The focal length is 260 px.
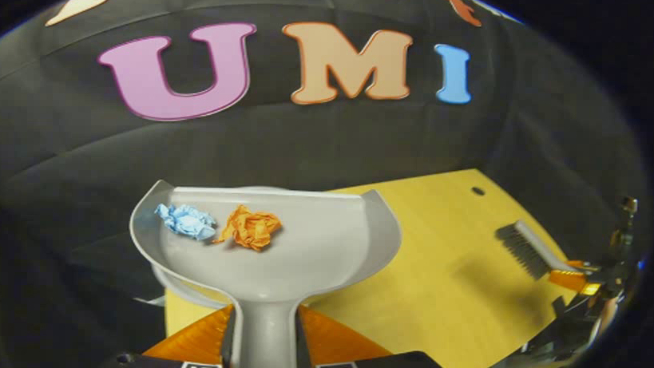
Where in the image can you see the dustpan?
[270,243]

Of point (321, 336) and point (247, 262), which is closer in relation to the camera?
point (321, 336)

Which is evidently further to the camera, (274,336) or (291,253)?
(291,253)

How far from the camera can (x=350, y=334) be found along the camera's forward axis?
0.093 meters

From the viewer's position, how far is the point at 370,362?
0.217 ft

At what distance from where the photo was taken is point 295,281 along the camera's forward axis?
16.8 centimetres

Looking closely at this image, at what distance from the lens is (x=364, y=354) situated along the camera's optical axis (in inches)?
3.08

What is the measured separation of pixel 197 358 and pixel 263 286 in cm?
9.7

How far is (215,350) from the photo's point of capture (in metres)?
0.070

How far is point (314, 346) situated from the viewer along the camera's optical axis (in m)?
0.082

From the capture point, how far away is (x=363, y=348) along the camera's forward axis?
0.082m

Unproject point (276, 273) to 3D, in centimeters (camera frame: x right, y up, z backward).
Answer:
(-3.5, -7.3, -17.1)

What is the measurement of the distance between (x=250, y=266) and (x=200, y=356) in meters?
0.107

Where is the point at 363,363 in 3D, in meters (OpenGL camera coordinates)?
(0.017, -0.067, -0.066)

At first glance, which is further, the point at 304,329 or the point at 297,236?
the point at 297,236

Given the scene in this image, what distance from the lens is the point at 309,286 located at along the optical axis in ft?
0.548

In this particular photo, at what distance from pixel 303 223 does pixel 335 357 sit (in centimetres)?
14.0

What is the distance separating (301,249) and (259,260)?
0.034m
